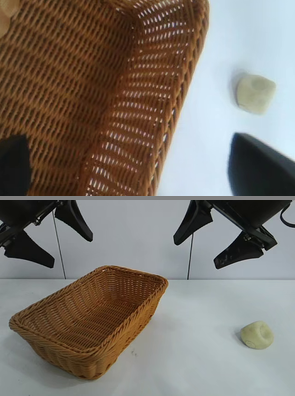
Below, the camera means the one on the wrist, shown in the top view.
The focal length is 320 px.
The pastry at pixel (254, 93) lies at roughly 48.2 centimetres from the camera.
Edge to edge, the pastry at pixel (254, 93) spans 5.4 centimetres.
